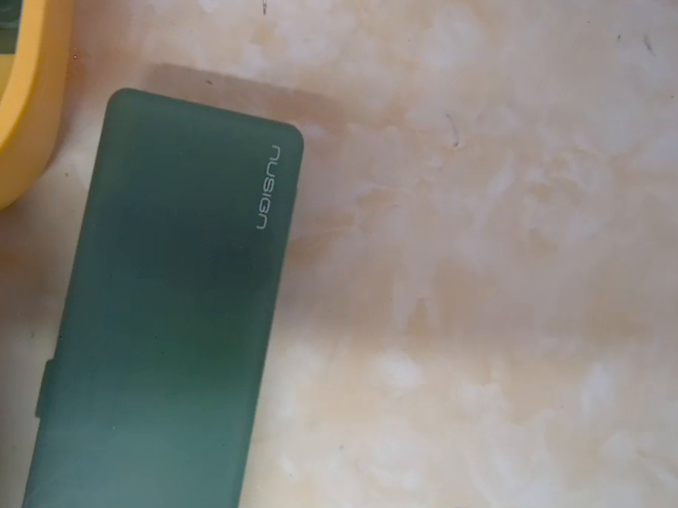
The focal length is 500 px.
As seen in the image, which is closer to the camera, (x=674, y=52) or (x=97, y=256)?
(x=97, y=256)

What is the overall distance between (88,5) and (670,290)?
0.252 metres

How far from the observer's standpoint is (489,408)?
212mm

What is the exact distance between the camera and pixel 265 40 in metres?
0.201

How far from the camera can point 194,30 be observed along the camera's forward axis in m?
0.193

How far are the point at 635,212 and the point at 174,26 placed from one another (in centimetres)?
19.5

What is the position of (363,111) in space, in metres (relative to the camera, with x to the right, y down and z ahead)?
(0.007, -0.052, 0.209)

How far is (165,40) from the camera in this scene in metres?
0.189

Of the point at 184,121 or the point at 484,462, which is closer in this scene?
the point at 184,121

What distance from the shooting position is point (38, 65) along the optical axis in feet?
0.382

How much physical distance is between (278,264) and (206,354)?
38mm

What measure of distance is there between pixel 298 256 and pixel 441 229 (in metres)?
0.057

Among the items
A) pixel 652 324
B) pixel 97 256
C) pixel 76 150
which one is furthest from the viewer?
pixel 652 324

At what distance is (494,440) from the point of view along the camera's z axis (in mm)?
211

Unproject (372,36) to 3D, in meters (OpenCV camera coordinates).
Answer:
(0.010, -0.081, 0.213)

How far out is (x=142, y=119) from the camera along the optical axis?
0.160 meters

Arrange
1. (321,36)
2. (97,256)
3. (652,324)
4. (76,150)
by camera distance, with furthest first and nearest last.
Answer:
1. (652,324)
2. (321,36)
3. (76,150)
4. (97,256)

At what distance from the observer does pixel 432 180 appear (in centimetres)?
21.5

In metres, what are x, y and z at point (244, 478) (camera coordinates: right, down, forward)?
(-0.032, 0.071, 0.166)

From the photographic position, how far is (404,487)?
0.200 m

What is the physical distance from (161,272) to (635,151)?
0.194m

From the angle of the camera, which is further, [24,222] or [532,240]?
[532,240]

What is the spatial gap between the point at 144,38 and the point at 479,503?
211mm
